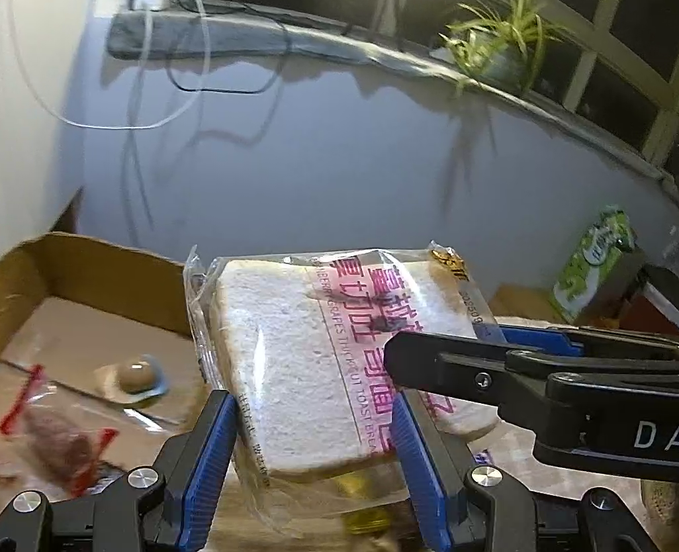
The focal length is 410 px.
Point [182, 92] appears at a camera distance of 58.9 cm.
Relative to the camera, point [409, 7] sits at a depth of 115.9 cm.
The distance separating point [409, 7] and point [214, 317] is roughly 141.5 cm.
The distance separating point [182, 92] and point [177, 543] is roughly 67.5 cm.
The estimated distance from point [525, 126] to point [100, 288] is 78.0 cm.
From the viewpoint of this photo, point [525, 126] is 72.2 cm away.
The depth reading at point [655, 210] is 89.7 cm.
